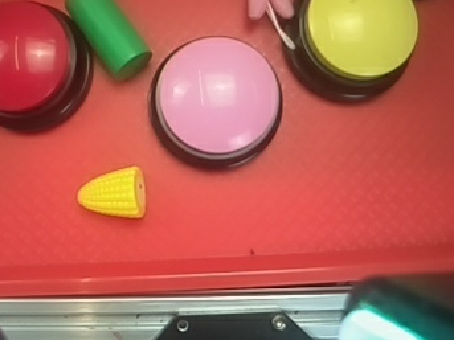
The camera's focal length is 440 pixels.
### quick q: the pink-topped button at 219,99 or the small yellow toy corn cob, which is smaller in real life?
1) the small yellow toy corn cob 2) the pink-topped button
1) the small yellow toy corn cob

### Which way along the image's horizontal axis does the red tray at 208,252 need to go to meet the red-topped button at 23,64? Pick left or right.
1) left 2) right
1) left

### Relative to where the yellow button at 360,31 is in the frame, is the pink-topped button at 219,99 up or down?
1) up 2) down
2) down

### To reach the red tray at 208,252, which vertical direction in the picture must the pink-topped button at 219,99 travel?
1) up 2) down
2) down

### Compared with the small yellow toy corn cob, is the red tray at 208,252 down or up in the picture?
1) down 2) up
1) down

